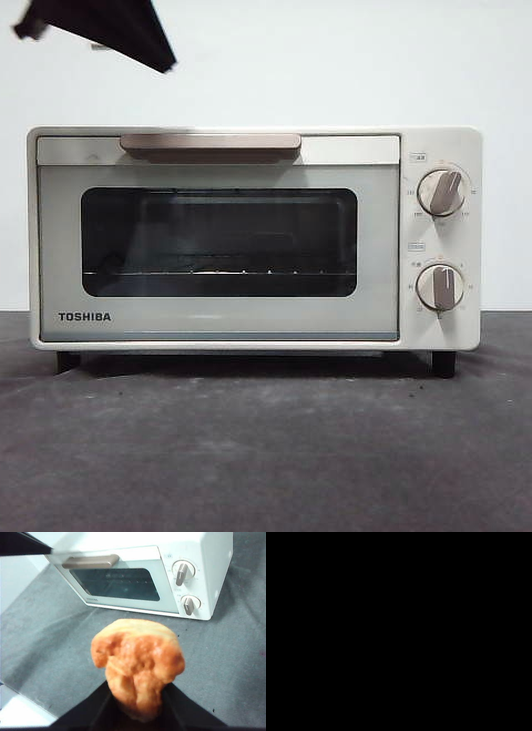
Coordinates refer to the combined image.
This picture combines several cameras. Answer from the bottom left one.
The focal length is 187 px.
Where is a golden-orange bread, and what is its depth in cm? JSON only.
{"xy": [139, 661], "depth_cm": 8.3}
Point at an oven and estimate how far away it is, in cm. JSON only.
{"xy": [166, 578], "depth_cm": 32.9}
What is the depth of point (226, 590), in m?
0.433
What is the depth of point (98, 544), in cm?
35.1
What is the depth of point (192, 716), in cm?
7.1
